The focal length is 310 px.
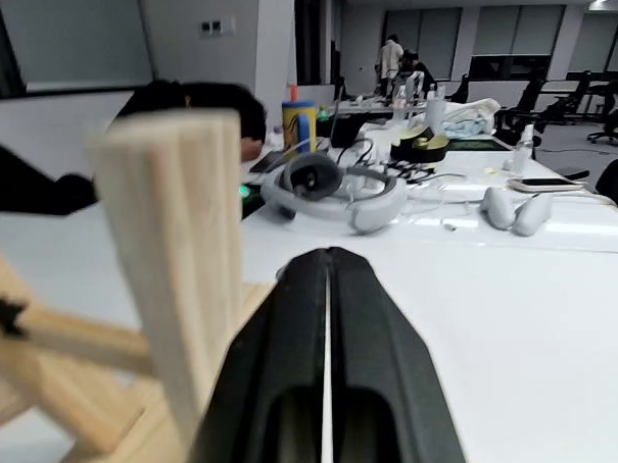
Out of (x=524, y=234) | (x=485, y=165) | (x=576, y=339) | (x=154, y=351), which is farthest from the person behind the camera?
(x=485, y=165)

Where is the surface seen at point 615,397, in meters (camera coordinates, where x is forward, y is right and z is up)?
(0.245, 0.262, -0.142)

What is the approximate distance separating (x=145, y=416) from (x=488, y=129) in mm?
1725

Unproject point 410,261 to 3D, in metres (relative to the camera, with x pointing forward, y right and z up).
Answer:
(0.469, 0.156, -0.046)

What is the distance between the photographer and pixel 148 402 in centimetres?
24.9

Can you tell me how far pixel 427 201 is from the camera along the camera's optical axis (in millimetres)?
707

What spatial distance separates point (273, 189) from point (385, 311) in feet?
1.886

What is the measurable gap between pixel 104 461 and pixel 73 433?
32mm

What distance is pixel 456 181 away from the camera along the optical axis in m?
0.842

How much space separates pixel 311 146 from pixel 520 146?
0.573 meters

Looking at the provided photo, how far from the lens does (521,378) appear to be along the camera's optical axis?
0.269 metres

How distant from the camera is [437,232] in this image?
0.559 m

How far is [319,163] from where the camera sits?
69.9 cm

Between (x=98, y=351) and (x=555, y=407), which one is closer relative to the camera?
(x=98, y=351)

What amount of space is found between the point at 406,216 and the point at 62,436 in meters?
0.585

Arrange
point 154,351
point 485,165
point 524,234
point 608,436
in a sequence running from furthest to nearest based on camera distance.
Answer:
1. point 485,165
2. point 524,234
3. point 608,436
4. point 154,351

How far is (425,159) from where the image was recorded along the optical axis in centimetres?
105.9

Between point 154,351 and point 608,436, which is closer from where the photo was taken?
point 154,351

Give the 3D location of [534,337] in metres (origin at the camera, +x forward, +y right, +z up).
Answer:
(0.314, 0.238, -0.111)

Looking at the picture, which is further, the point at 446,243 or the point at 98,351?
the point at 446,243

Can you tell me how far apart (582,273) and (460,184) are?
0.447 meters

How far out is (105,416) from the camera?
21.3 cm

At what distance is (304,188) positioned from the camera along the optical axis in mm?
726
